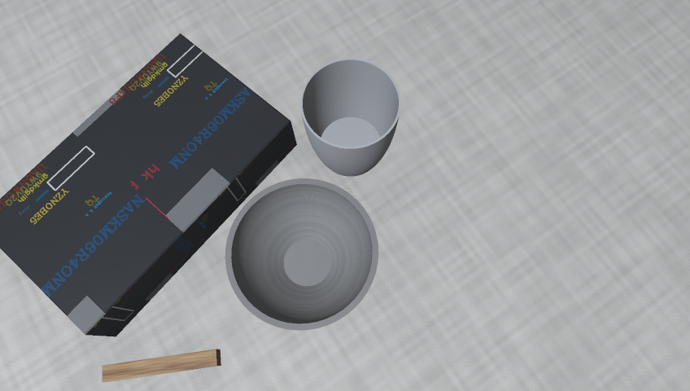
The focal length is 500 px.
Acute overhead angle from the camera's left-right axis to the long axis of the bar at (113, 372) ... 8°
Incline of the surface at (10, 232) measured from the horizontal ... 0°
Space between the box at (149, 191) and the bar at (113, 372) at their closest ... 1.6 centimetres
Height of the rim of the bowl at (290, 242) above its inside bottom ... 3.7 centimetres
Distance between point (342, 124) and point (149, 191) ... 12.9 centimetres
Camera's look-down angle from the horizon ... 73°
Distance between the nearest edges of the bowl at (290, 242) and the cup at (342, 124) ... 1.3 centimetres
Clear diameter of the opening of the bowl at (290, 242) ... 7.8 centimetres
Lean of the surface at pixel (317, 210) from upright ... 38°
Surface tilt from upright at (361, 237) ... 26°
